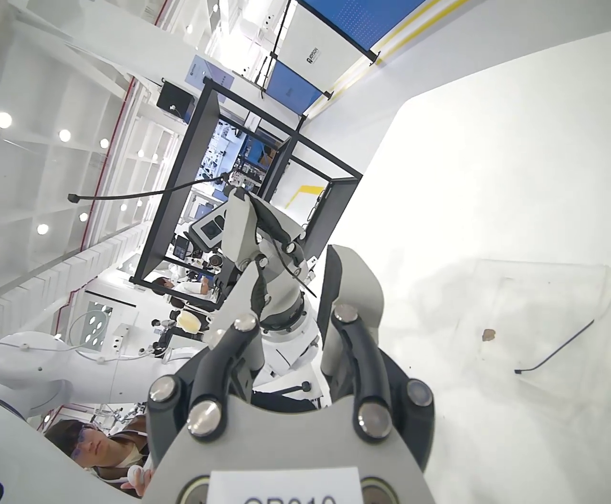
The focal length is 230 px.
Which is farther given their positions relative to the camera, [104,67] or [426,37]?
[104,67]

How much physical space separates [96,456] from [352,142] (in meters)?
2.66

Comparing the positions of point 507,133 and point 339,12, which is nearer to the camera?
point 507,133

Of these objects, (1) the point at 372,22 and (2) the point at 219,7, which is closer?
(1) the point at 372,22

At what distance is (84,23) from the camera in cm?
195.0

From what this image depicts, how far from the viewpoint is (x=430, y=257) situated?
1.035 feet

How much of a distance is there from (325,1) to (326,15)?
0.457 ft

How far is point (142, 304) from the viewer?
396.1cm

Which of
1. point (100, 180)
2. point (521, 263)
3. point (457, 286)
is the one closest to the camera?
point (521, 263)

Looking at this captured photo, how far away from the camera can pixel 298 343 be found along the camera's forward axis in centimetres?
28.8

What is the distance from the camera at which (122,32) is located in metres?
2.17

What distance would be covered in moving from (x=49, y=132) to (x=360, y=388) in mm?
4250

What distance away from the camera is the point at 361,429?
5.6cm

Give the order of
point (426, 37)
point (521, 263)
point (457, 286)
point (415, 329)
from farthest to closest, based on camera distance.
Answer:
point (426, 37) → point (415, 329) → point (457, 286) → point (521, 263)

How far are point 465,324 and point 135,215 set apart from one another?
6.03 m

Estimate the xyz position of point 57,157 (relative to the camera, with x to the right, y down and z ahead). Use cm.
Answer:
(-319.6, -125.7, 285.4)

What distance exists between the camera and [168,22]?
117.00 inches

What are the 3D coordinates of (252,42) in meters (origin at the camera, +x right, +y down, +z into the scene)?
(-0.838, -3.885, 4.063)

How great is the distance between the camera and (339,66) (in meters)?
2.90

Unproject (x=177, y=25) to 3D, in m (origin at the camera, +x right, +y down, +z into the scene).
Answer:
(-1.816, -3.431, 3.213)

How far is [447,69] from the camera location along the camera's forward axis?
140.2 centimetres

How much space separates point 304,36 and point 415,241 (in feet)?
11.24

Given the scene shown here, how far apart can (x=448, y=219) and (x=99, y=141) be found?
16.273ft
